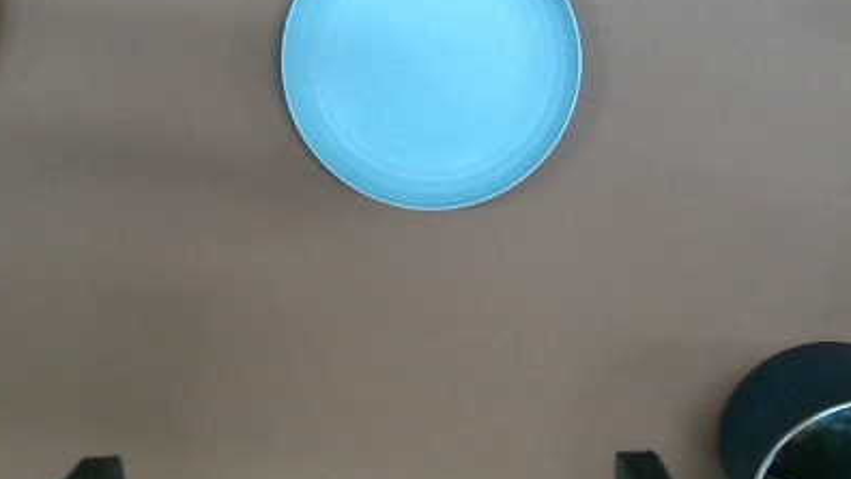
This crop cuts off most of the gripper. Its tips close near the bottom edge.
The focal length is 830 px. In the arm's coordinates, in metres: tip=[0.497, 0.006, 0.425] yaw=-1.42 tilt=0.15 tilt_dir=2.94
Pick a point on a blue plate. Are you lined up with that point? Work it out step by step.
Blue plate: pixel (430, 56)
Where the gripper would land: (439, 89)
Error right in the image ≈ -0.006 m
Error up in the image ≈ 0.022 m
Image right, in the arm's axes = (cos(yaw), sin(yaw)) = (cos(-1.42), sin(-1.42)) = (0.150, -0.989)
Image up, in the arm's axes = (-sin(yaw), cos(yaw)) = (0.989, 0.150)
Move = error right × image right + error up × image up = -0.006 × (0.150, -0.989) + 0.022 × (0.989, 0.150) = (0.021, 0.009) m
Goal = tip + move = (0.497, 0.006) + (0.021, 0.009) = (0.518, 0.015) m
Length of the move = √(0.021² + 0.009²) = 0.023 m
Lined up (within 0.02 m)? 0.023 ≥ 0.02, so no
